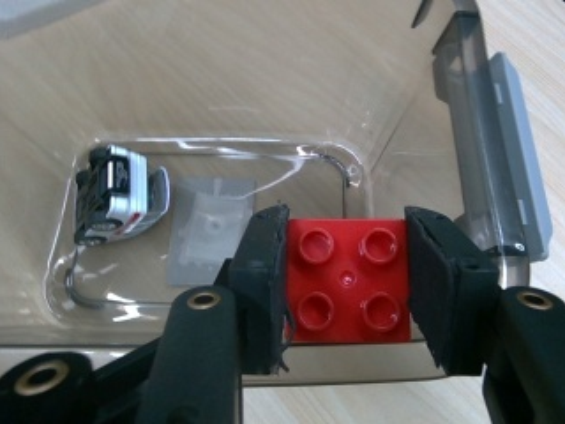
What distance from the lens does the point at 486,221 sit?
0.377ft

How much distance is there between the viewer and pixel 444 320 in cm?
7.3

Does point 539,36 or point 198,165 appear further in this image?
point 539,36

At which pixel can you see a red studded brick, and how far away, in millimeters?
(346, 281), 95 millimeters

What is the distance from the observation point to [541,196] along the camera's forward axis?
0.435ft

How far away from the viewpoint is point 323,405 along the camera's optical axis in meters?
0.213

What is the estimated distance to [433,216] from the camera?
93 mm

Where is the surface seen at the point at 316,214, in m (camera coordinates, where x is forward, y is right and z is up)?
(0.250, 0.023, -0.002)

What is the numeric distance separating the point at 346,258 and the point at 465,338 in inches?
1.32

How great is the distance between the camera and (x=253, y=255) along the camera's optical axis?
79 millimetres

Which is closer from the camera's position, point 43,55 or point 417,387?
point 417,387

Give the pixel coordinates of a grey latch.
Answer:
(512, 151)

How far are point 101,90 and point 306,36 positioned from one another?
15.9 centimetres

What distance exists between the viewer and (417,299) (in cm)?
8.7

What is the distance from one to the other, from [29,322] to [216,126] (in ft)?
0.540

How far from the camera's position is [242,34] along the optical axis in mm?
304

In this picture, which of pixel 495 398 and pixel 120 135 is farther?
pixel 120 135

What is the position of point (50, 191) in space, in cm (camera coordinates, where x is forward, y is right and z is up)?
(26.0, -14.9, 1.3)
